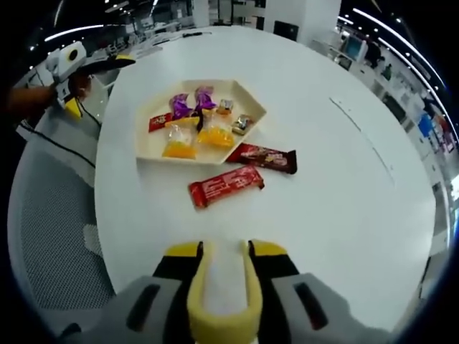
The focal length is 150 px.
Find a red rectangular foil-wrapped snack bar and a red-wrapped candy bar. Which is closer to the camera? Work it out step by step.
Red rectangular foil-wrapped snack bar: pixel (208, 191), depth ≈ 17.3 cm
Red-wrapped candy bar: pixel (247, 154), depth ≈ 19.5 cm
Compare the depths: 17.3 < 19.5
Closer to the camera: red rectangular foil-wrapped snack bar
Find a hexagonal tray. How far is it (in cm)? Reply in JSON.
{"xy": [150, 143], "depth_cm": 21.6}
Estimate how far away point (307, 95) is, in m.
0.297
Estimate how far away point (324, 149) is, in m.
0.219
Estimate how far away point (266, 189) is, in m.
0.187
